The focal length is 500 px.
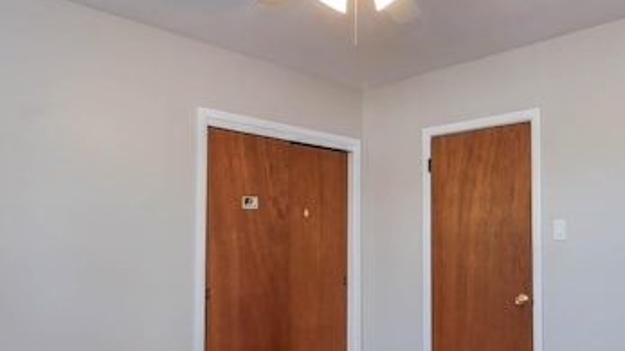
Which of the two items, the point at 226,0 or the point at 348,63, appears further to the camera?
the point at 348,63

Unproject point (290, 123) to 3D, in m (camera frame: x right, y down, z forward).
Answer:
(-0.12, -0.35, 3.55)

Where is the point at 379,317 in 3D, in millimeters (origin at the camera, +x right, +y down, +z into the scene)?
(521, 1094, 3679)

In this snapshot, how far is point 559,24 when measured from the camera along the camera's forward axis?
263cm

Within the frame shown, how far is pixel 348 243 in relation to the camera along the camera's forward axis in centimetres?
385

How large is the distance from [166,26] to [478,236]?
7.23ft

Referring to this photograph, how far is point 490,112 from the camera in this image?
3.09 m

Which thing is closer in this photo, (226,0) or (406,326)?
(226,0)

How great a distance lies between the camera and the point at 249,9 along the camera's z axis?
2.73 metres

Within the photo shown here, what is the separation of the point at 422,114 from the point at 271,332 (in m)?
1.85

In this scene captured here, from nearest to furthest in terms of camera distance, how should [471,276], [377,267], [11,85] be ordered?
[11,85], [471,276], [377,267]

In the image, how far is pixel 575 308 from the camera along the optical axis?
8.31 ft

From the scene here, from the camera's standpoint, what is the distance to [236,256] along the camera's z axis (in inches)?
127

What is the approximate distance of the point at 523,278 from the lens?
2.79 meters

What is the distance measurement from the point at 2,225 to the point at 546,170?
9.16ft

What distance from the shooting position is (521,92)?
2.95m

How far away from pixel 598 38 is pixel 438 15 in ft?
2.99

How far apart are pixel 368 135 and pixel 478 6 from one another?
1.62 metres

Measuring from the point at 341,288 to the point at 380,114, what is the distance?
138 cm

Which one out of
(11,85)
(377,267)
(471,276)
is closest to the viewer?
(11,85)

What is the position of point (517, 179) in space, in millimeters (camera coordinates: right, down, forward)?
(1264, 20, 2901)

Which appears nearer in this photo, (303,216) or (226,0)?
(226,0)

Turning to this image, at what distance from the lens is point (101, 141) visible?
9.20ft
